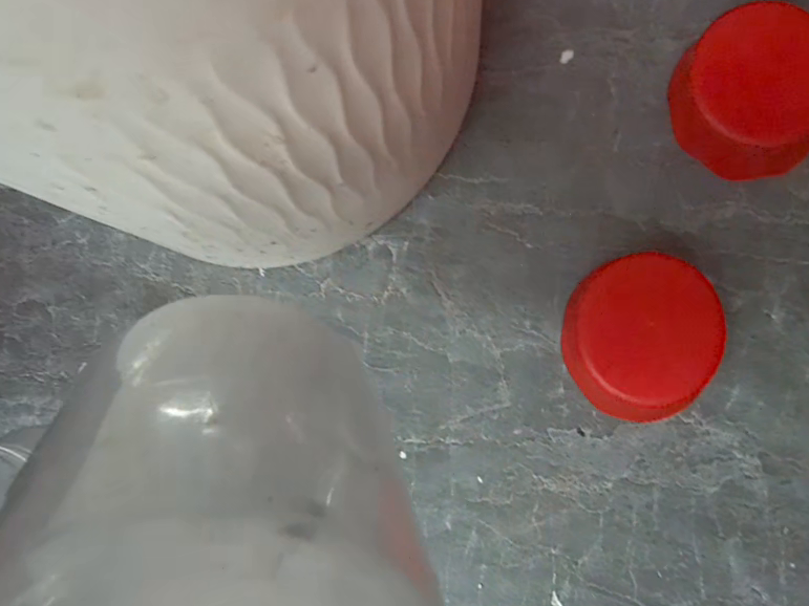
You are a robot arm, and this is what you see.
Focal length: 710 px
### Would the round bright red cap at [644, 320] be narrow enough for fingers opened to 0.2m? Answer yes or no.
Yes

### answer left or right: which way must the round bright red cap at [644, 320] move to be horizontally centred in the image?
Left

